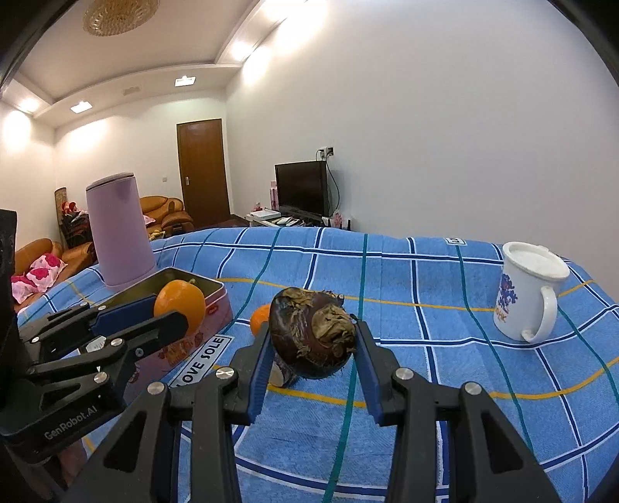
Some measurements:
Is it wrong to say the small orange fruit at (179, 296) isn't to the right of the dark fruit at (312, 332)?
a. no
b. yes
a.
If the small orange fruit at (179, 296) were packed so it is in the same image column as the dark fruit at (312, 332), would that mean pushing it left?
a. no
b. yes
a.
